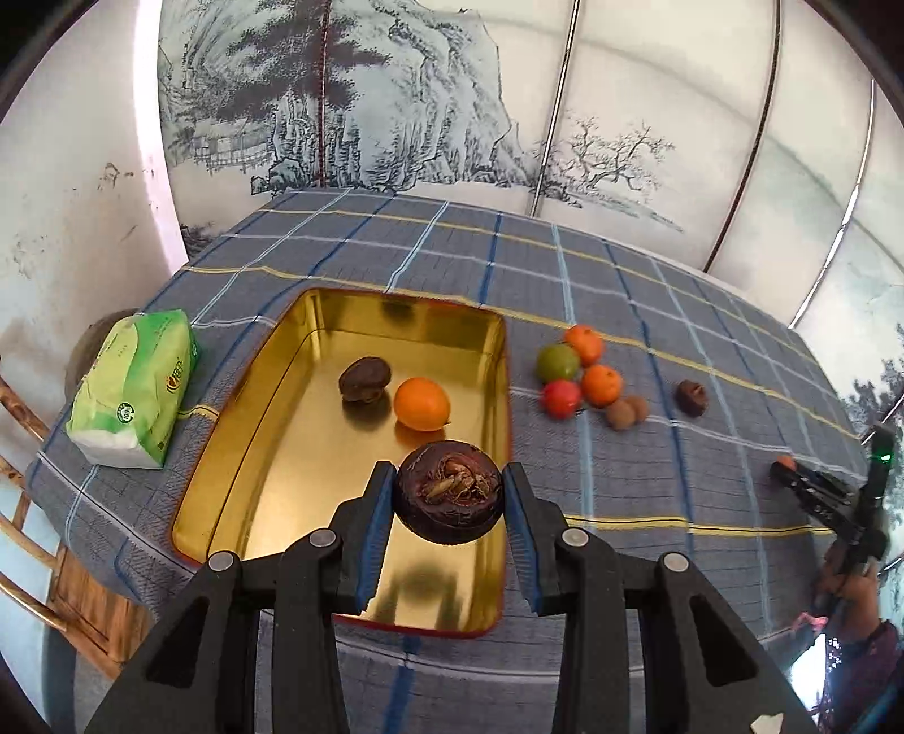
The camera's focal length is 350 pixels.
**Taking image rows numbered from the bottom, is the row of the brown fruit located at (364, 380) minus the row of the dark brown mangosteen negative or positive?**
positive

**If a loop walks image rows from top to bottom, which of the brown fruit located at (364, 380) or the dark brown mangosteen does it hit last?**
the dark brown mangosteen

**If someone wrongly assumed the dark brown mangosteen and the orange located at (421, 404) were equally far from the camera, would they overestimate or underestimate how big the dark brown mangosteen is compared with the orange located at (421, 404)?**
overestimate

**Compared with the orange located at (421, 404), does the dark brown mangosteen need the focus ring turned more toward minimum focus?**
yes

